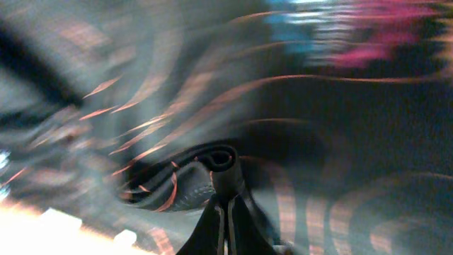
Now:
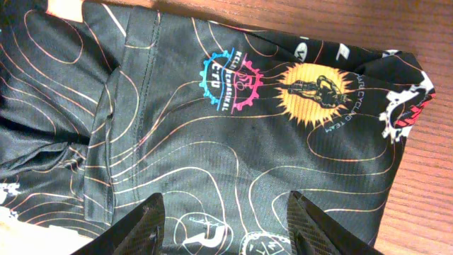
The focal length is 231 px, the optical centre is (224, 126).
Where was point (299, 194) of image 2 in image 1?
on the gripper
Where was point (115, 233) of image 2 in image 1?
on the gripper
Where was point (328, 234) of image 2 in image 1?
on the gripper
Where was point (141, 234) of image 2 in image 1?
on the gripper
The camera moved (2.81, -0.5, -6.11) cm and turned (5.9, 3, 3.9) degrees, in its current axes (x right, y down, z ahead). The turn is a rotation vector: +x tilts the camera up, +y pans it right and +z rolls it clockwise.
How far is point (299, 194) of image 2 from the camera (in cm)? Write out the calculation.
Match in image 1: it moves with the camera, so can't triangulate
Depth: about 8.9 cm
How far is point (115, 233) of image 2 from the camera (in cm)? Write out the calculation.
Match in image 1: it moves with the camera, so can't triangulate
Depth: about 6.2 cm
